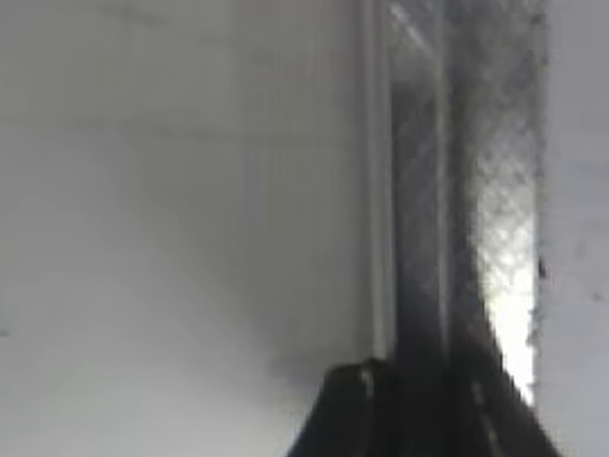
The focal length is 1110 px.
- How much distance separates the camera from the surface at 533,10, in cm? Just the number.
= 10.6
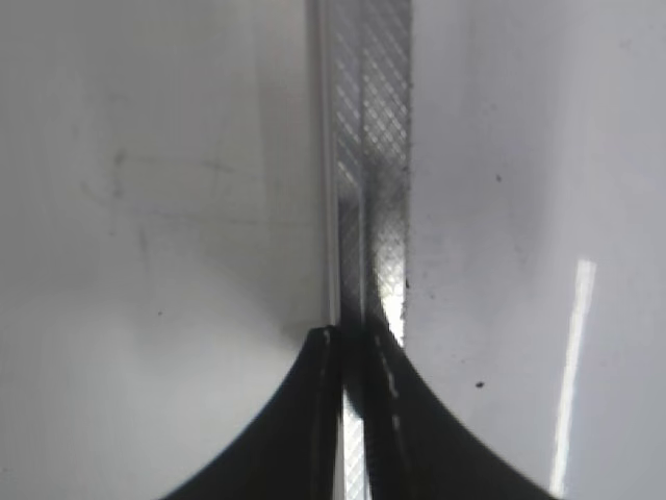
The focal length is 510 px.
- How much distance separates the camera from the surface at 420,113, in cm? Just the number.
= 10.6
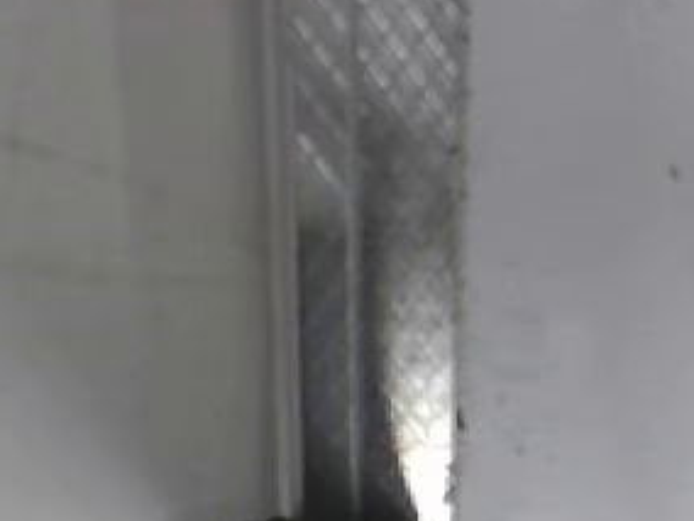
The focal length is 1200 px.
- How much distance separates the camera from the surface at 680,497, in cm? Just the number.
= 12.6
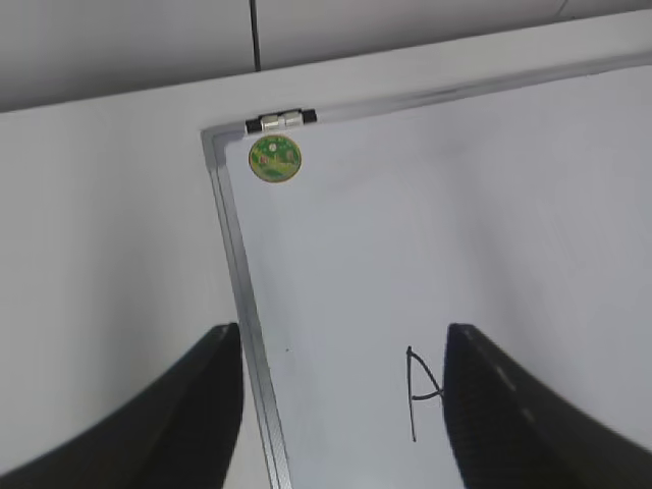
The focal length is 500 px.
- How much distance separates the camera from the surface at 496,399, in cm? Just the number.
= 8.7
